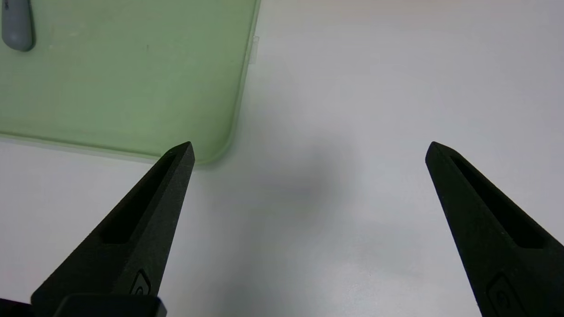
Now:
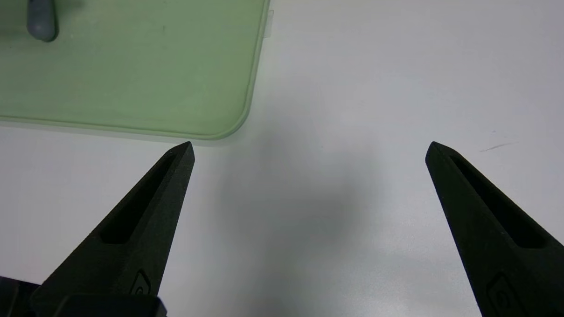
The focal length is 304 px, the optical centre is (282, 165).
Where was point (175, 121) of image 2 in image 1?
[160, 143]
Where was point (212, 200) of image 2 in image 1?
[197, 223]
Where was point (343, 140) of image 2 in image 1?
[322, 169]
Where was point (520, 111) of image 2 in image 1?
[479, 149]
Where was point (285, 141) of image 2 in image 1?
[268, 167]
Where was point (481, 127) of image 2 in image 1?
hidden
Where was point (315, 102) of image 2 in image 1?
[297, 131]
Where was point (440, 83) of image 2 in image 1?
[411, 119]
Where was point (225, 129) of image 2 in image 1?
[210, 154]
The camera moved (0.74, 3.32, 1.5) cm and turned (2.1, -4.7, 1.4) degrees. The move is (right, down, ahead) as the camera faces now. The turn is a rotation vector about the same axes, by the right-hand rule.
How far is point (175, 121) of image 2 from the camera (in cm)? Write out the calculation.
In image 1: (160, 143)
Lens distortion: small
Corrected for the turn = (160, 143) rotated by (-2.1, 4.7, -1.4) degrees = (188, 157)
Parallax in y = 157 − 121 = 36 px
Pixels from centre = 157 − 165 = -8 px
Depth = (focal length × move down − pixels from centre × move ahead) / parallax = (304 × 3.32 − (-8) × 1.5) / 36 = (1009.28 − (-12)) / 36 = 1021.28 / 36 = 28.4 cm
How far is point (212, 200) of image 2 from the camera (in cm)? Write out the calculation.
In image 1: (197, 223)
Lens distortion: small
Corrected for the turn = (197, 223) rotated by (-2.1, 4.7, -1.4) degrees = (224, 235)
Parallax in y = 235 − 200 = 35 px
Pixels from centre = 235 − 165 = 70 px
Depth = (focal length × move down − pixels from centre × move ahead) / parallax = (304 × 3.32 − 70 × 1.5) / 35 = (1009.28 − 105) / 35 = 904.28 / 35 = 25.8 cm
